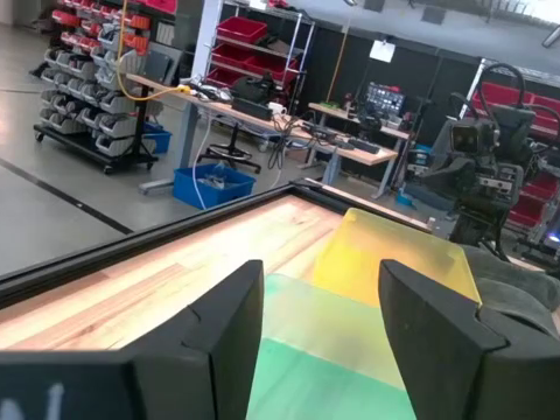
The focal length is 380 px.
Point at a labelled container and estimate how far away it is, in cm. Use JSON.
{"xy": [243, 29], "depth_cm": 505.1}
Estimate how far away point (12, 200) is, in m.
2.240
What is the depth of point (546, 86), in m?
4.386
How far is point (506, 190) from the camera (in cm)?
52.1
